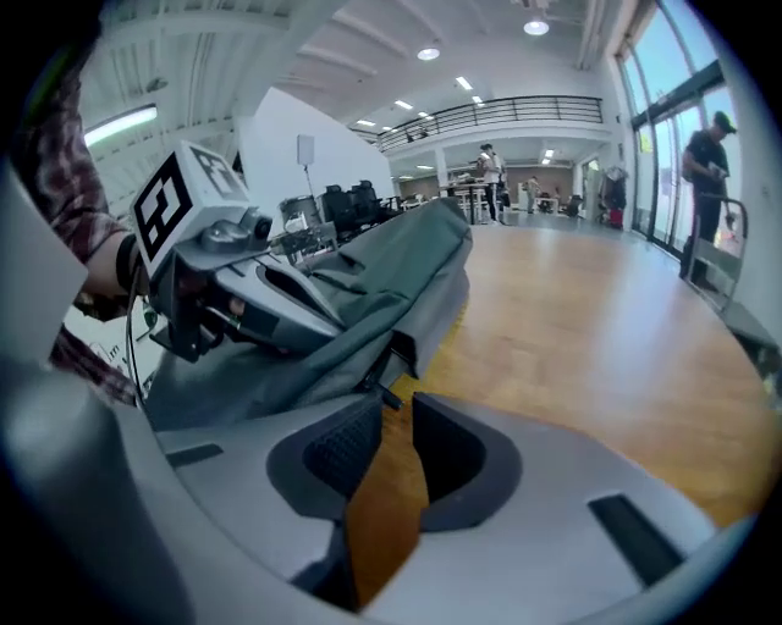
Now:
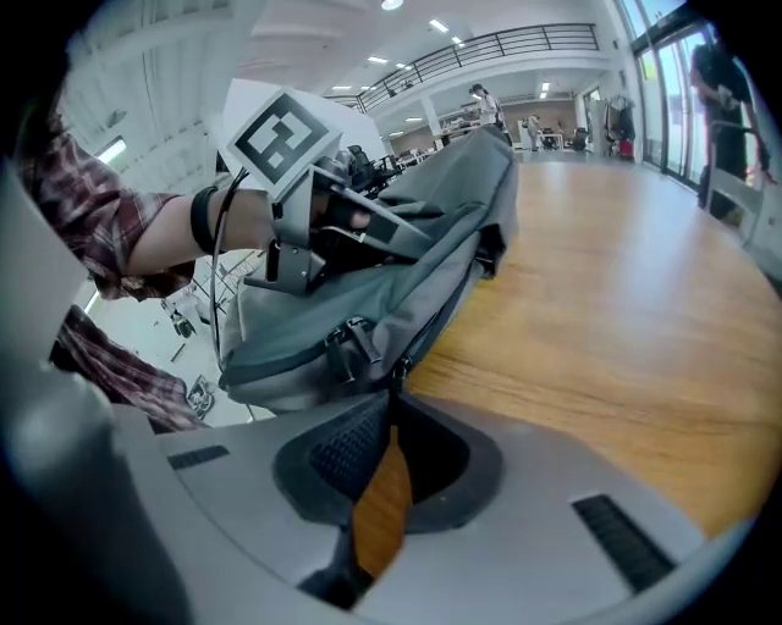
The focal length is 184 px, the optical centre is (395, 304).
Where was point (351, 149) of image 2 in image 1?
[362, 183]
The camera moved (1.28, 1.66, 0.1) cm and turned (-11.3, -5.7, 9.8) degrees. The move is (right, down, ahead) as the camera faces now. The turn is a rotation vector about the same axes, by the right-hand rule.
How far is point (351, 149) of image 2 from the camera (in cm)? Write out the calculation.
In image 1: (362, 183)
Lens distortion: too large to triangulate
Depth ≈ 269.1 cm
